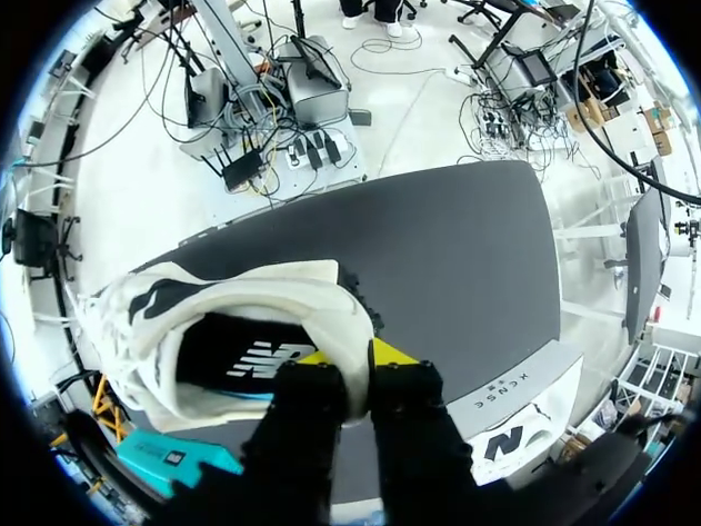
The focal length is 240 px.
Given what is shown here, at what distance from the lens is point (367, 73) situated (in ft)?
3.46

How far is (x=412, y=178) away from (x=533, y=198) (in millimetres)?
264

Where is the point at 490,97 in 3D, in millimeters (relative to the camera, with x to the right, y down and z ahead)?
(935, -1106, 1061)

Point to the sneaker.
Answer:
[206,329]

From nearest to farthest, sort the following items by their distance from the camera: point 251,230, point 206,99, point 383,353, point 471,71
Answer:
point 383,353, point 251,230, point 206,99, point 471,71

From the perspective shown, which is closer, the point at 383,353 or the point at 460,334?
the point at 383,353

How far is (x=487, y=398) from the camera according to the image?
31.5cm

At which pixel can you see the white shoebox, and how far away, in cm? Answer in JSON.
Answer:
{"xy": [517, 386], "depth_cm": 30.2}

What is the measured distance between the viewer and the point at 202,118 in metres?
0.70

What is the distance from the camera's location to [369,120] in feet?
3.45

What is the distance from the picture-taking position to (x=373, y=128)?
1.08 metres

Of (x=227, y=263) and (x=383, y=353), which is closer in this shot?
(x=383, y=353)

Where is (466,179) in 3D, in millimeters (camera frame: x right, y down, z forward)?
(190, -136, 334)

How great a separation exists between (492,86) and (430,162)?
2.949 ft

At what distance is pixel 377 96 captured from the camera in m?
1.07

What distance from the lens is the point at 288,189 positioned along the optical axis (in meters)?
0.96

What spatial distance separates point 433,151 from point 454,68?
0.77 metres

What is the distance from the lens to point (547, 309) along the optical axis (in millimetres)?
351

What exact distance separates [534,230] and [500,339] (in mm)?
217
